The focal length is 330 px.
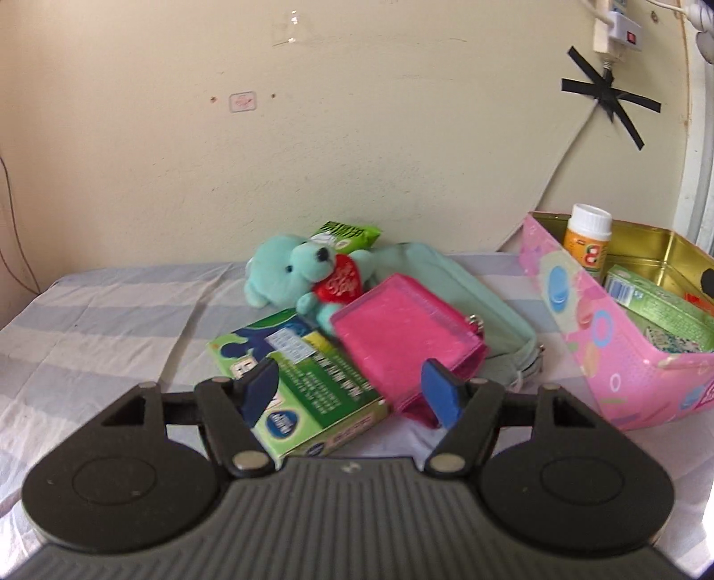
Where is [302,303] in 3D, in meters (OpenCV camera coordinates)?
(-0.039, 0.013, 0.276)

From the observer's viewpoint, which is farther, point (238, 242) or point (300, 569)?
point (238, 242)

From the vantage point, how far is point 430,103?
1.159ft

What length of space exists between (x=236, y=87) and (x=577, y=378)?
18.71 inches

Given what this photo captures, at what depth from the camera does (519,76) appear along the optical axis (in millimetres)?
324

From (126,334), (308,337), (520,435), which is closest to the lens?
(520,435)

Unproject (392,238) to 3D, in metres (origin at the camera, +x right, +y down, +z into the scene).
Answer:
(0.060, -0.066, 0.448)

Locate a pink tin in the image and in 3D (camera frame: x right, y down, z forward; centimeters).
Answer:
(603, 339), at (19.7, 4.1, 20.1)

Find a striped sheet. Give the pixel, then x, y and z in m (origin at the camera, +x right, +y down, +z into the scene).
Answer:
(112,312), at (-0.302, 0.032, 0.347)

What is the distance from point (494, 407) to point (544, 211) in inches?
17.37

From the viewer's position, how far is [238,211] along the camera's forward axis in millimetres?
427

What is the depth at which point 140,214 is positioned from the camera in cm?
42.2

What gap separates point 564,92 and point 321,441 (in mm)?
497

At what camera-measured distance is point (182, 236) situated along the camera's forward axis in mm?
444

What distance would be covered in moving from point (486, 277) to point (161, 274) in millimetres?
445

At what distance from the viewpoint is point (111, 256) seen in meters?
0.46

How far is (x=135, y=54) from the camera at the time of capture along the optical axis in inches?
11.71

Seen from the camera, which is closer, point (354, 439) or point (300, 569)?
point (300, 569)

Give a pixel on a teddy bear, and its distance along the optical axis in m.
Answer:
(304, 272), 0.273 m

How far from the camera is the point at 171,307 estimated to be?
0.35m
